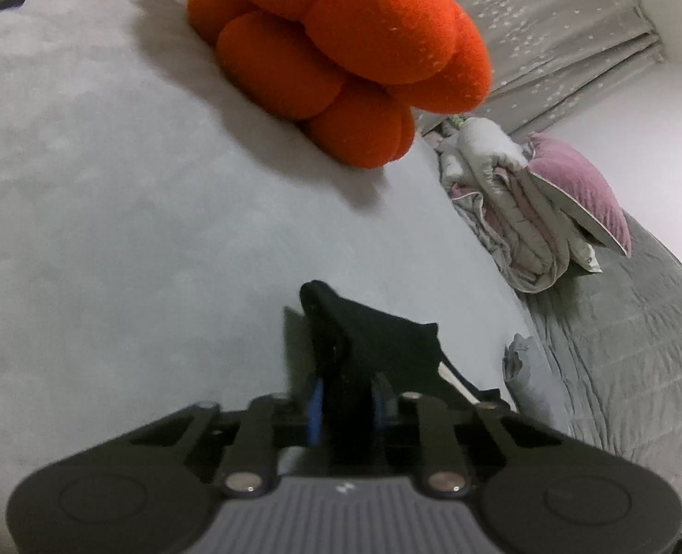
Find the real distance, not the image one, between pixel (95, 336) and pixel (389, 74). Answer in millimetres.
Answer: 289
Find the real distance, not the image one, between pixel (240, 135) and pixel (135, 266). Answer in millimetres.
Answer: 162
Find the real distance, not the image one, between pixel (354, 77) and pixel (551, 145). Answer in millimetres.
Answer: 953
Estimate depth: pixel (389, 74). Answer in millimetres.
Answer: 267
